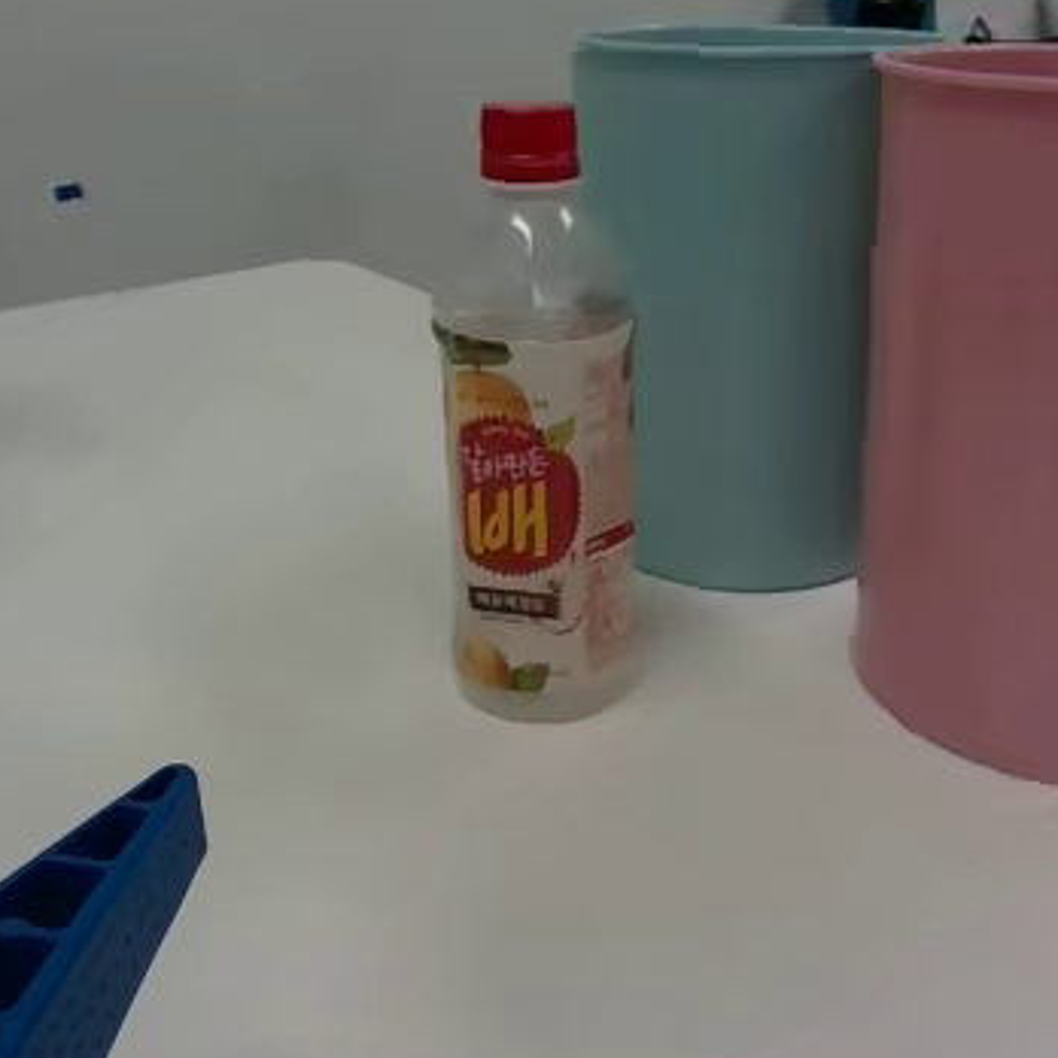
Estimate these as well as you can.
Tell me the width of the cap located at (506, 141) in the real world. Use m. I'd say 0.029 m.
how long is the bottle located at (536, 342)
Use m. Looks like 0.206 m.
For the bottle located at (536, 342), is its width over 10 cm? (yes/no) No.
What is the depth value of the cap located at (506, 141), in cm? Roughly 36.7 cm from the viewpoint.
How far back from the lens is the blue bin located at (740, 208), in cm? Looks like 44.6 cm.
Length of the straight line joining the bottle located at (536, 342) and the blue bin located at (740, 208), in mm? That's roughly 118 mm.
